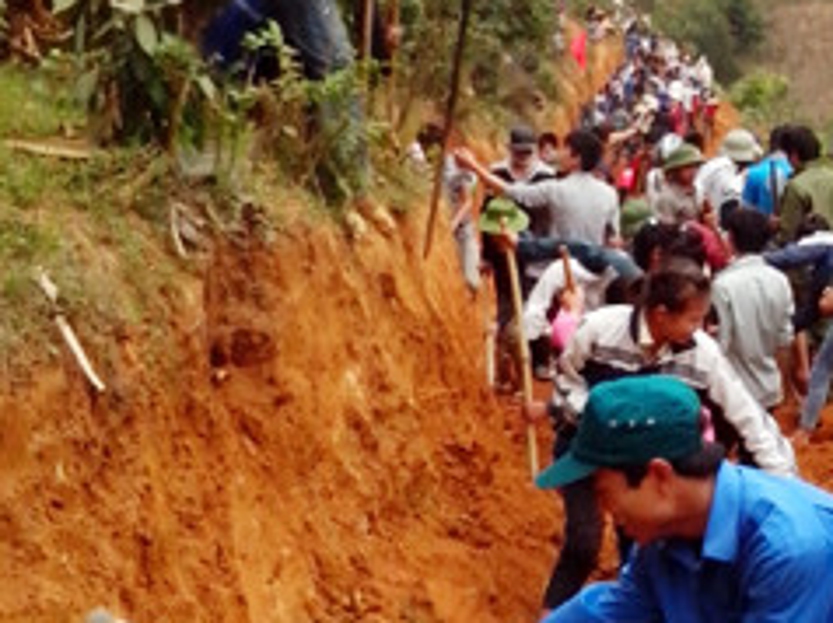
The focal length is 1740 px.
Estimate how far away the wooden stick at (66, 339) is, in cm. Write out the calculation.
Endpoints: (37, 270), (100, 396)
Real span ≈ 40.9 cm
Apparent span = √((100 − 37)² + (396 − 270)²) = 141 px
Depth = focal length × real span ÷ apparent span = 1740 × 40.9 ÷ 141 = 504.7 cm
